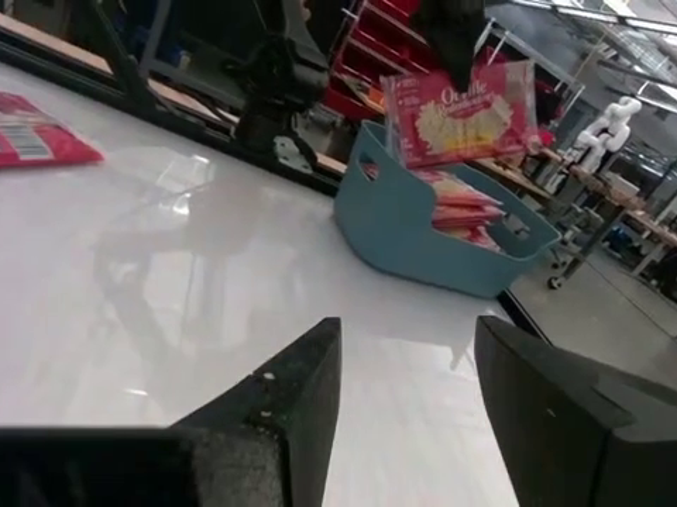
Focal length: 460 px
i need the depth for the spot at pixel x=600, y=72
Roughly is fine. 453 centimeters
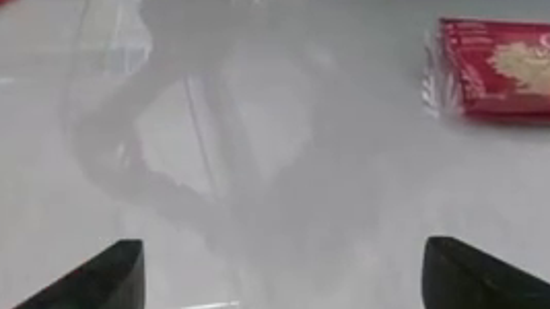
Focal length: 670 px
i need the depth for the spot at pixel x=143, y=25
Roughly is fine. 43 centimeters
